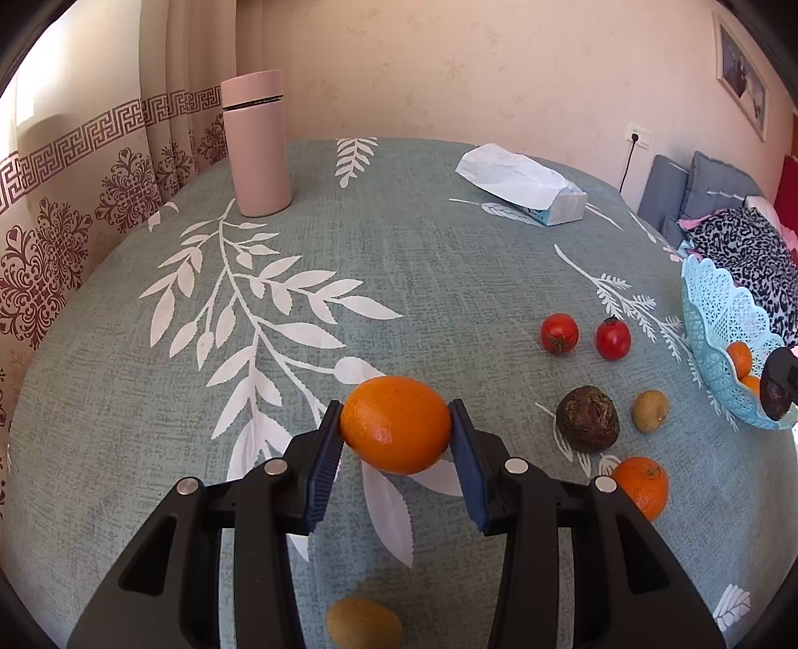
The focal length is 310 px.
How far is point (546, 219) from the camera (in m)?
0.308
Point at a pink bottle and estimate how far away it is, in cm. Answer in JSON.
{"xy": [250, 98], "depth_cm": 20.4}
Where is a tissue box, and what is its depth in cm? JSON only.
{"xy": [569, 203], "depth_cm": 30.2}
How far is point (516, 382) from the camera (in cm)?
17.0
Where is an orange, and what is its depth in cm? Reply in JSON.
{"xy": [394, 420], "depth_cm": 10.0}
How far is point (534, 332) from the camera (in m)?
0.199
